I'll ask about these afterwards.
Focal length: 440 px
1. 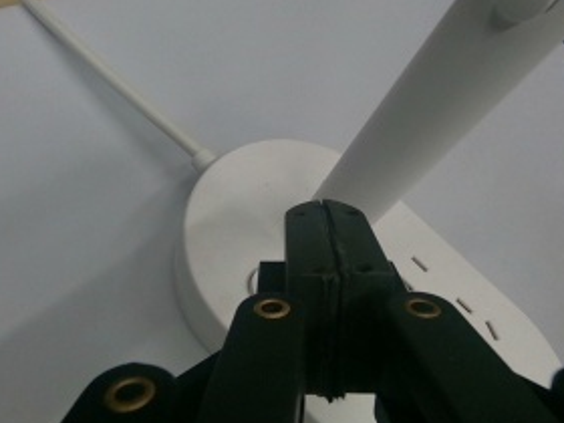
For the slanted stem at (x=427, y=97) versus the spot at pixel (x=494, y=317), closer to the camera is the slanted stem at (x=427, y=97).
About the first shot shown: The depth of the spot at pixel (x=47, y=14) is 217 millimeters.
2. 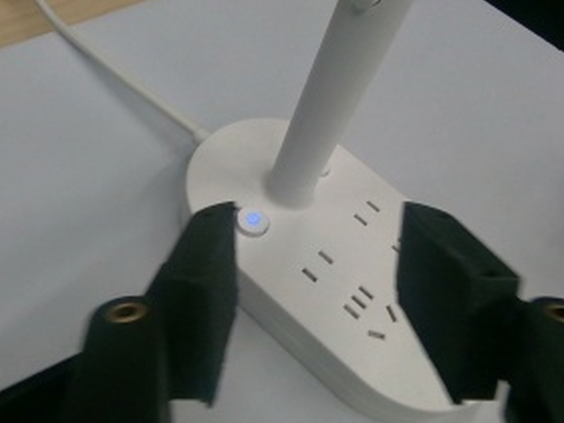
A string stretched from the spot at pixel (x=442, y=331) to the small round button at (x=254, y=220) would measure 129 millimeters.
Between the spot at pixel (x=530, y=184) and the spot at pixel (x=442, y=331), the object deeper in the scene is the spot at pixel (x=530, y=184).
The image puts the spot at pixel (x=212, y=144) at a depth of 224 millimeters.
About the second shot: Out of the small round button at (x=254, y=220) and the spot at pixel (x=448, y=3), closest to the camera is the small round button at (x=254, y=220).
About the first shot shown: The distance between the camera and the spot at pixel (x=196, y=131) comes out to 217 millimeters.
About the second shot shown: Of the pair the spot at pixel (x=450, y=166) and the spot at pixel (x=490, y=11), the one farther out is the spot at pixel (x=490, y=11).
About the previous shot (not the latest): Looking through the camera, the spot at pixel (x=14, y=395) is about 138 millimeters away.
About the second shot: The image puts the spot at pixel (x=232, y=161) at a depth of 221 millimeters.
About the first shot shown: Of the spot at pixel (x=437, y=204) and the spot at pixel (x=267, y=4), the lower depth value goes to the spot at pixel (x=437, y=204).
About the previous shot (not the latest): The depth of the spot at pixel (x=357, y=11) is 324 millimeters.
